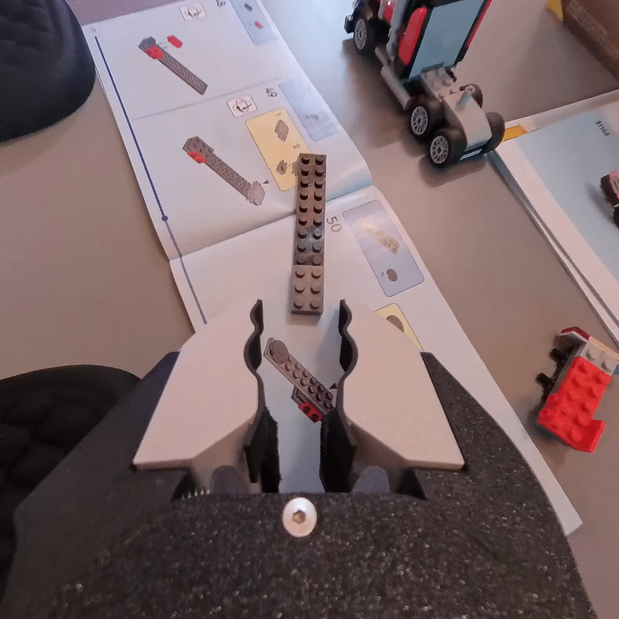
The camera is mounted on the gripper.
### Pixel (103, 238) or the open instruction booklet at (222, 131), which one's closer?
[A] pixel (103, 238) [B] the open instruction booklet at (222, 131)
[A] pixel (103, 238)

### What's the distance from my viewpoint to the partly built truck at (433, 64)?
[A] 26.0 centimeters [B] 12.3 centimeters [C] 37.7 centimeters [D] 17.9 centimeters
[D] 17.9 centimeters

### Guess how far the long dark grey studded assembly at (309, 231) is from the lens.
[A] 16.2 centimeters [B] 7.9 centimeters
[A] 16.2 centimeters

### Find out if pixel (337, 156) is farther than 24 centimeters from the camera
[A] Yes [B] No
[B] No

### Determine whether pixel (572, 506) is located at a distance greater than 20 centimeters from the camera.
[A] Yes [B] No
[B] No

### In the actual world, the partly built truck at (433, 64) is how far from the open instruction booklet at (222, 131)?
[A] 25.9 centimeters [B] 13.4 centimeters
[B] 13.4 centimeters

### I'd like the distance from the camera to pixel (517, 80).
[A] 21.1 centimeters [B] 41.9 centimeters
[A] 21.1 centimeters

